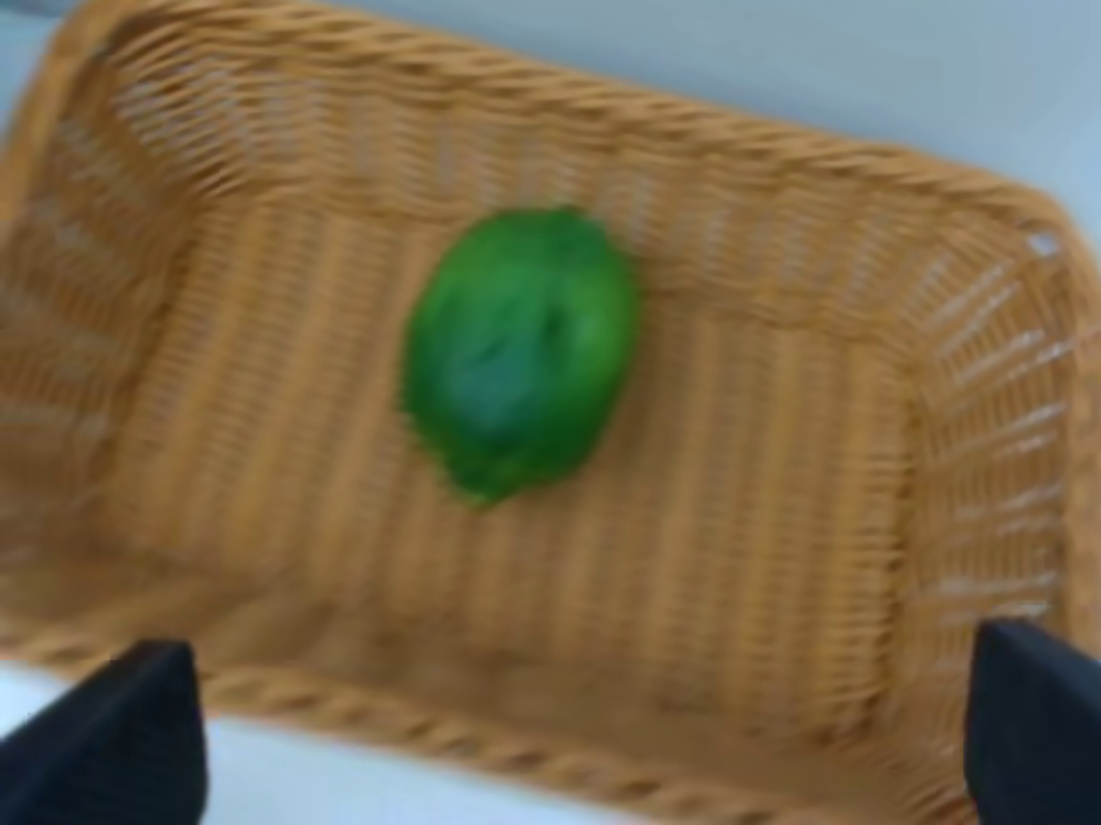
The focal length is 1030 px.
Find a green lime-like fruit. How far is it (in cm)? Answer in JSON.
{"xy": [515, 351], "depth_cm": 26.1}
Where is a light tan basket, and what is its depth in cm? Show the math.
Pixel: (811, 172)
Opposite edges: (464, 765), (626, 85)
Size in the image = √((626 − 464)² + (765 − 85)²) = 699 px
Actual size ≈ 18.9 cm
Depth = focal length × actual size / size in the image = 1030 × 18.9 / 699 = 27.8 cm
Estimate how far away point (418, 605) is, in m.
0.30
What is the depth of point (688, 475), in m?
0.32
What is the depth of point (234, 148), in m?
0.33
